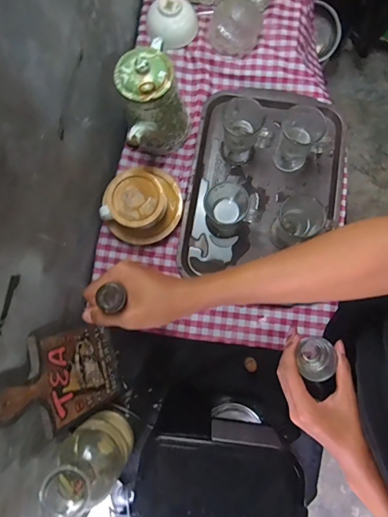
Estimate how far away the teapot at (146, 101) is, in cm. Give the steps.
Endpoints: (140, 46), (163, 156)
Actual size ≈ 20.9 cm
Size in pixels = √((163 − 140)² + (156 − 46)²) = 112 px
Focal length ≈ 360 px
Depth = focal length × actual size / size in pixels = 360 × 20.9 / 112 = 67.2 cm
